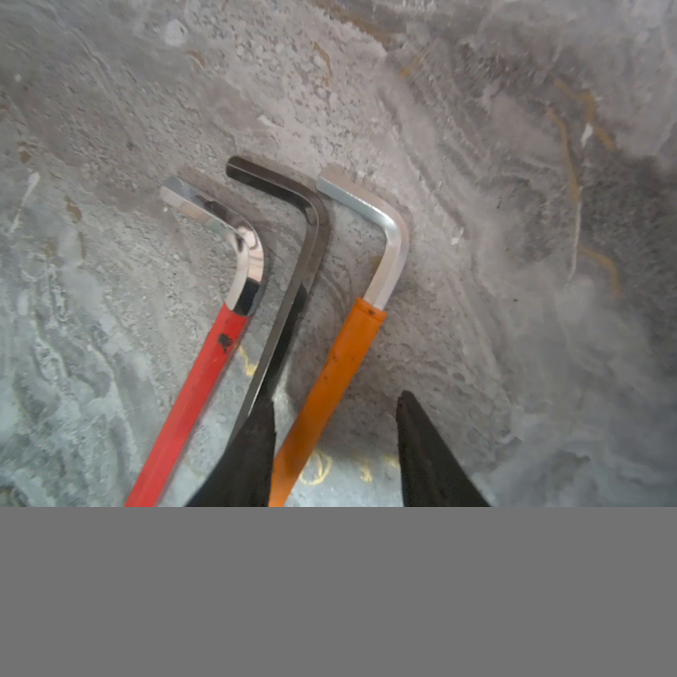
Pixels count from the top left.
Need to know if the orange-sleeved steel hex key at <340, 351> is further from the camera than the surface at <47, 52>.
Nope.
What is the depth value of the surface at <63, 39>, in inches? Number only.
4.7
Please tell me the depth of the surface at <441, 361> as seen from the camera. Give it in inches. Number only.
4.1
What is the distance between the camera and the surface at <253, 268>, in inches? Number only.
4.0
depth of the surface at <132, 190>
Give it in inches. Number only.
4.6
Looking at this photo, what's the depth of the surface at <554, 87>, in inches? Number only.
3.9
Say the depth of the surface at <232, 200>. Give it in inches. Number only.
4.4
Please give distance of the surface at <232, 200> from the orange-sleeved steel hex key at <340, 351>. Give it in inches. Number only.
2.7
